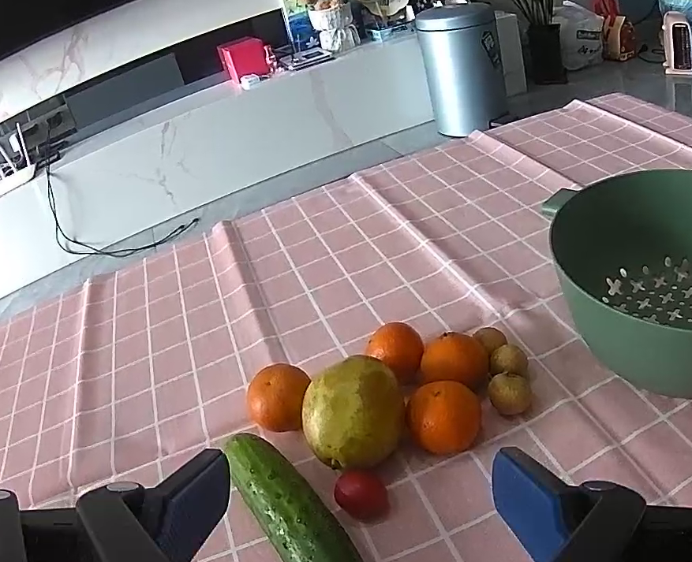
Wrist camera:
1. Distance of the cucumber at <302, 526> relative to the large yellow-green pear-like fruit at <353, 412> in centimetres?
~7.4 cm.
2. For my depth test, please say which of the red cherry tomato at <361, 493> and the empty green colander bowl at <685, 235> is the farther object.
The empty green colander bowl.
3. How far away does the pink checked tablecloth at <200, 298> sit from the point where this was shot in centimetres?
~56.5 cm.
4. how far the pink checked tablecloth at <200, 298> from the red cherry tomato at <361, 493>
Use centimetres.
~30.8 cm.
